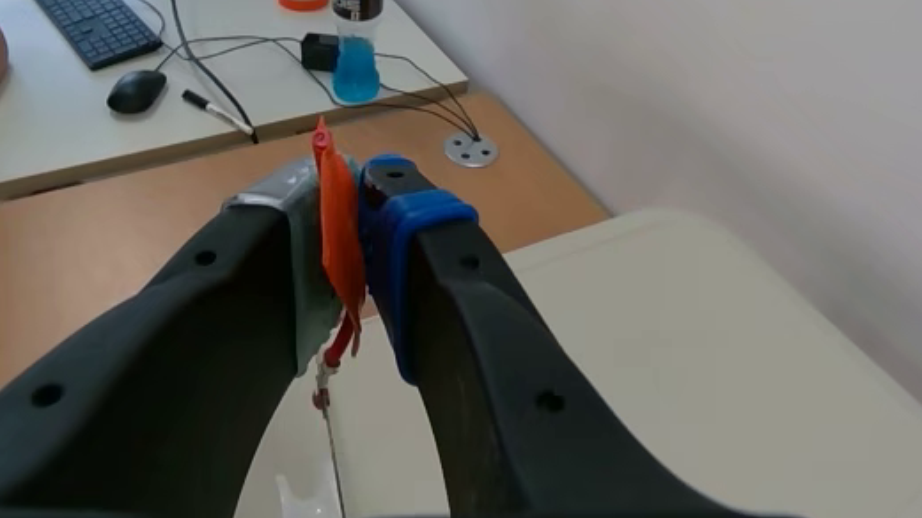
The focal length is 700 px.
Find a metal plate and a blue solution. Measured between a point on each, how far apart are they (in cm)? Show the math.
Metal plate: pixel (468, 151), depth: about 95.8 cm
Blue solution: pixel (357, 78), depth: about 100.7 cm
Gap across the image: about 19.1 cm
Depth gap = 100.7 - 95.8 = 4.9 cm
Distance = sqrt(gap across the image^2 + depth gap^2) = sqrt(19.1^2 + 4.9^2) = 19.7 cm
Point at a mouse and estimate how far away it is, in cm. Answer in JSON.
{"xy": [137, 89], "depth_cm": 95.4}
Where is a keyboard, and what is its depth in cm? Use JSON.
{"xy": [85, 9], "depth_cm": 111.9}
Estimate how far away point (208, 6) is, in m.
1.180
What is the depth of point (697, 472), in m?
0.399
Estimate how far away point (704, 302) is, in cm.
49.8
